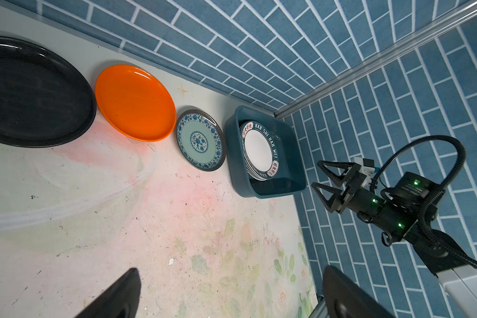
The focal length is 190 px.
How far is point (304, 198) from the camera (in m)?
0.781
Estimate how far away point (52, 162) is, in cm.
26.9
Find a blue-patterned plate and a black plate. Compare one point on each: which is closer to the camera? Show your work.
Blue-patterned plate: pixel (198, 132), depth ≈ 47.0 cm
Black plate: pixel (34, 100), depth ≈ 26.5 cm
Depths: 26.5 < 47.0
Closer to the camera: black plate
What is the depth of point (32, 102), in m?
0.264
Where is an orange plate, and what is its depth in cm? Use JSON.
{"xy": [133, 98], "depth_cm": 37.0}
